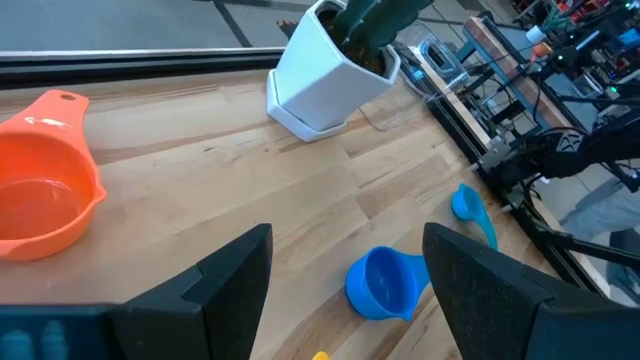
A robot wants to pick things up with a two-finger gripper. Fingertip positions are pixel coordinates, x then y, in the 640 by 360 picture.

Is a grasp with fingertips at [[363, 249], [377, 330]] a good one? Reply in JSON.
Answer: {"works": true}

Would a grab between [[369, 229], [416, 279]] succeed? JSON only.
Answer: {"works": false, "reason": "off_balance"}

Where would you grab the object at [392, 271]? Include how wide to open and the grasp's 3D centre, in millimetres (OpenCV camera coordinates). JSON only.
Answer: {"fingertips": [[363, 251], [395, 327]], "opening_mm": 90, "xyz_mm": [65, 121, 372]}

